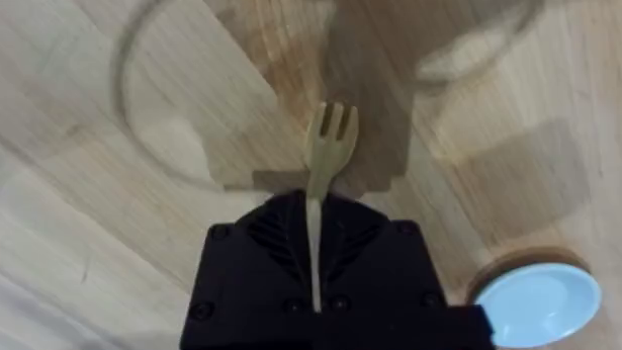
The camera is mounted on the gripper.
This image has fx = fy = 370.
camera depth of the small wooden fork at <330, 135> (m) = 0.194
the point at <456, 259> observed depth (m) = 0.231
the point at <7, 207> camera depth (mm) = 216
